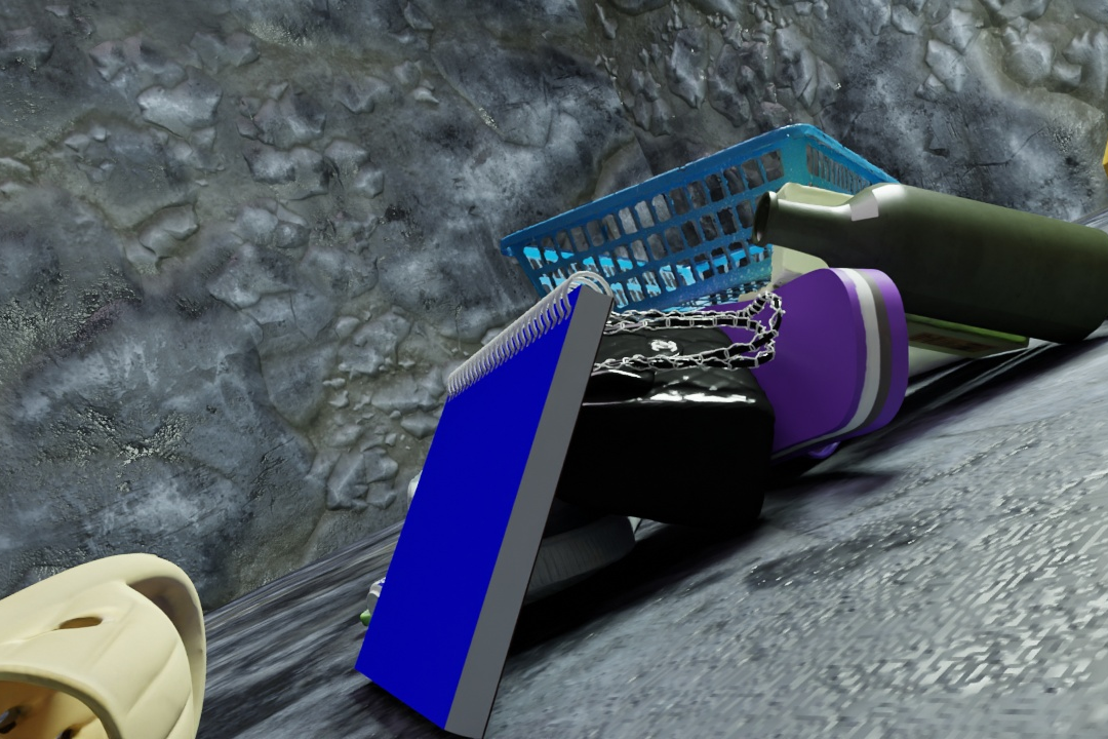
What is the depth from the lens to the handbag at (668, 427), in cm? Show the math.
Opposite edges: (668, 311), (668, 524)
Actual size parallel to the image plane ≈ 11.2 cm
Size in the image = 524 - 311 = 213 px
Focal length ≈ 940 px
Depth = focal length * actual size / size in the image = 940 * 11.2 / 213 = 49.4 cm
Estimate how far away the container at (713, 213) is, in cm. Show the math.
Opposite edges: (539, 293), (870, 162)
Actual size parallel to the image plane ≈ 30.7 cm
Size in the image = sqrt((870 - 539)^2 + (293 - 162)^2) = 356 px
Depth = focal length * actual size / size in the image = 940 * 30.7 / 356 = 81.1 cm
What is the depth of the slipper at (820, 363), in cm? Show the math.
Opposite edges: (816, 270), (816, 453)
Actual size parallel to the image plane ≈ 11.0 cm
Size in the image = 453 - 270 = 183 px
Depth = focal length * actual size / size in the image = 940 * 11.0 / 183 = 56.5 cm
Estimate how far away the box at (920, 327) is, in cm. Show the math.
Opposite edges: (765, 195), (1027, 344)
Actual size parallel to the image plane ≈ 19.9 cm
Size in the image = sqrt((1027 - 765)^2 + (344 - 195)^2) = 301 px
Depth = focal length * actual size / size in the image = 940 * 19.9 / 301 = 62.1 cm
